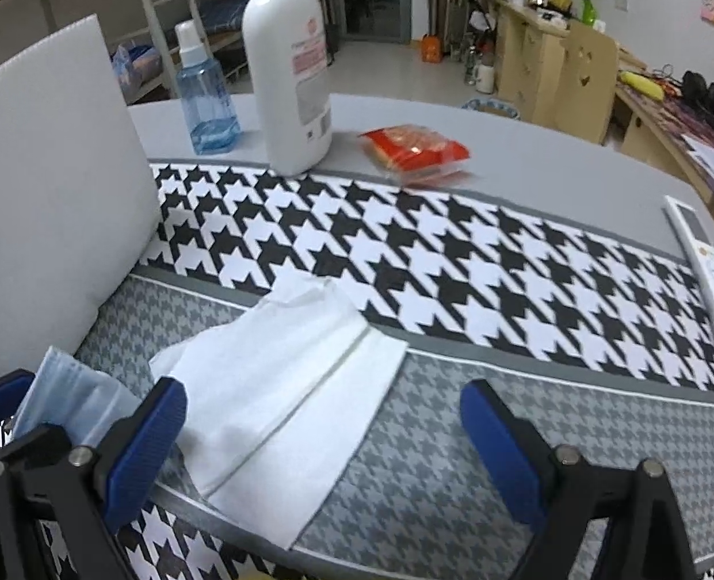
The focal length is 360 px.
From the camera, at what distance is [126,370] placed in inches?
6.30

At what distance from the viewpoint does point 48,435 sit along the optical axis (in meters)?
0.078

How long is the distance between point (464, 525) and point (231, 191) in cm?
26.1

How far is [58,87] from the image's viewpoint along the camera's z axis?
0.103 metres

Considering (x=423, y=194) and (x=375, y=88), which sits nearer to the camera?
(x=423, y=194)

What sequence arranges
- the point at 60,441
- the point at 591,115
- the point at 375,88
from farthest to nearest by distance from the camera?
1. the point at 375,88
2. the point at 591,115
3. the point at 60,441

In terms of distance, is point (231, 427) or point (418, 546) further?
point (231, 427)

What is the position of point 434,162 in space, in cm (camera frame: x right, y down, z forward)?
(5.7, -9.0, 23.6)

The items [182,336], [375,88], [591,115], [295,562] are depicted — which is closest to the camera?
[295,562]

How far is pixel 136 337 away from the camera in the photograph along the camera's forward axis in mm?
174

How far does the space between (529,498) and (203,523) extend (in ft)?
0.420

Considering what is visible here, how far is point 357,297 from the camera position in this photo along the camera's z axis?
0.625 ft

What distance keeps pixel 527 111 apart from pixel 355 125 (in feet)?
5.253

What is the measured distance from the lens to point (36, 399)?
3.02 inches

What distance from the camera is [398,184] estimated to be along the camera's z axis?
25.1cm

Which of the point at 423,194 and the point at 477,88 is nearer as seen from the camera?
the point at 423,194

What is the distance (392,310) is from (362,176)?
0.395 feet

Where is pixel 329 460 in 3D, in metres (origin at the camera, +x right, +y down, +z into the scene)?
(-0.010, 0.072, 0.137)

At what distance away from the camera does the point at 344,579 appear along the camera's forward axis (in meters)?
0.106

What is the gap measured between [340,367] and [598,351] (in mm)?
147

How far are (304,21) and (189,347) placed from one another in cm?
21.1

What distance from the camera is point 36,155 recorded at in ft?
0.349

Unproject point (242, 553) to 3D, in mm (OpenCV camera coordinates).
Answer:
(-44, 111, 111)
